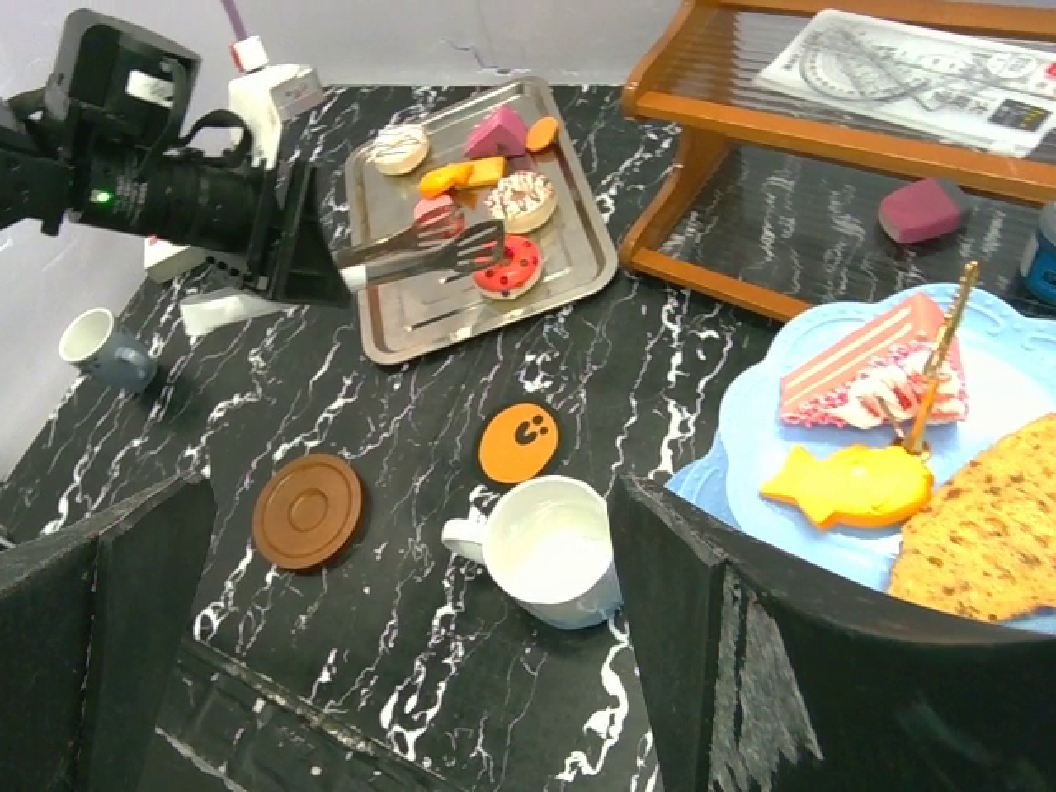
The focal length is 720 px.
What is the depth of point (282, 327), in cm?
78.9
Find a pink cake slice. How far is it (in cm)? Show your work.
Pixel: (497, 136)
Edge pixels: (469, 134), (527, 129)
Size in pixels = √((527 − 469)² + (134 − 129)²) = 58 px
Real size ≈ 6.3 cm
Depth = focal length × real size ÷ size in pixels = 720 × 6.3 ÷ 58 = 78.2 cm
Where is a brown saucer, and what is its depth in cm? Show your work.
Pixel: (309, 512)
Edge pixels: (264, 556), (352, 469)
Size in pixels = √((352 − 264)² + (556 − 469)²) = 124 px
Real size ≈ 10.9 cm
Depth = focal length × real size ÷ size in pixels = 720 × 10.9 ÷ 124 = 63.3 cm
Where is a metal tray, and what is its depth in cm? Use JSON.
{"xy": [424, 312], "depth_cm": 72.1}
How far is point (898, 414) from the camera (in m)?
0.290
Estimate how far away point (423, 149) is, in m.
0.828
